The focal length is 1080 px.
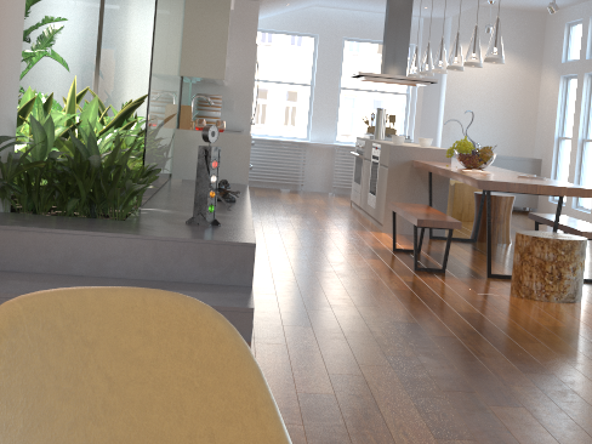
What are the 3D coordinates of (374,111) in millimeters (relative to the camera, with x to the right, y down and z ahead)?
(1091, -1549, 14935)

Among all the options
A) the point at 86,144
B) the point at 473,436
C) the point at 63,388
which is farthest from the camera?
the point at 86,144

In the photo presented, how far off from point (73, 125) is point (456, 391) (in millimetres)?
3301

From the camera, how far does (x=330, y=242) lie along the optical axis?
9002 millimetres

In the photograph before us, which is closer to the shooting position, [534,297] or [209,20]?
[534,297]

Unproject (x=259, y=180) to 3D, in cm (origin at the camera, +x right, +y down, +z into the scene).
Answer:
(-49, -57, 1474)

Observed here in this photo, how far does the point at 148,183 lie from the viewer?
19.3 ft

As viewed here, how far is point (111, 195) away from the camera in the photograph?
19.6 ft

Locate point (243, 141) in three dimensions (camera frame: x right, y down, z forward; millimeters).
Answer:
(-467, -725, 9704)

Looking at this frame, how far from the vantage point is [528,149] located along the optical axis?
14.5 m

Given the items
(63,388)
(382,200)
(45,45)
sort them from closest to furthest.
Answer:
(63,388) < (45,45) < (382,200)

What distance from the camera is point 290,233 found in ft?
30.9

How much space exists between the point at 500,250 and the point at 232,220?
3.61 metres

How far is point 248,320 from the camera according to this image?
4878 millimetres

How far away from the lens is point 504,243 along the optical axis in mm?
9920

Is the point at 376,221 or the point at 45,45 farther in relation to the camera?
the point at 376,221

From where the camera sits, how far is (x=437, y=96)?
1477 centimetres

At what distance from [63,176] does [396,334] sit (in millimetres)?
2052

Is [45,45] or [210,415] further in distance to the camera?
[45,45]

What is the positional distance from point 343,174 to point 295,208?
3.00m

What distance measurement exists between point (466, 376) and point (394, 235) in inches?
166

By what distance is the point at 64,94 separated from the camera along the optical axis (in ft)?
33.6

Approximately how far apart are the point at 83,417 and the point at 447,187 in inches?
342
